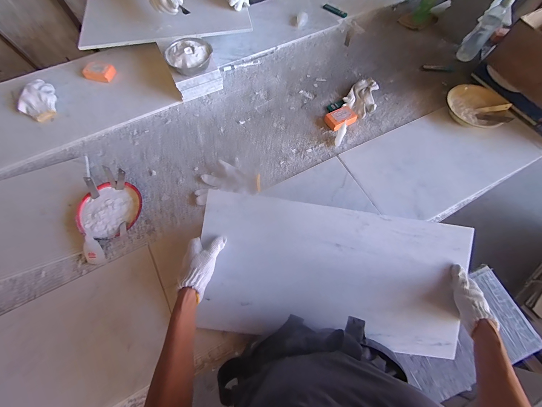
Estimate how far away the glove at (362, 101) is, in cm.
83.9
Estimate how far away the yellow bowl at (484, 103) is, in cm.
79.2
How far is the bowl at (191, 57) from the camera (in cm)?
77.0
